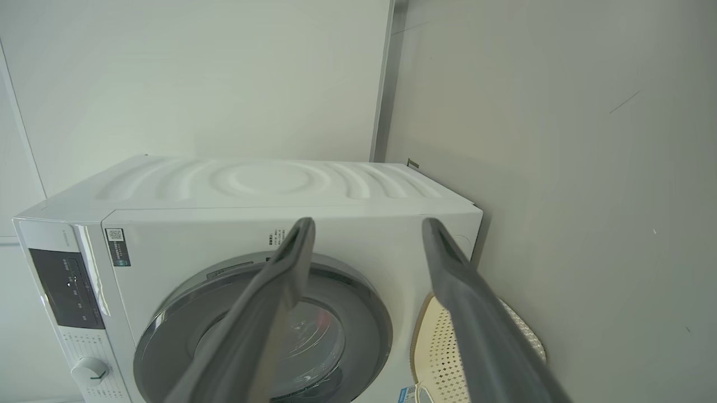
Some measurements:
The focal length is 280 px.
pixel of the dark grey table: No dark grey table in this image.
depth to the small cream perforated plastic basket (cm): 63.5
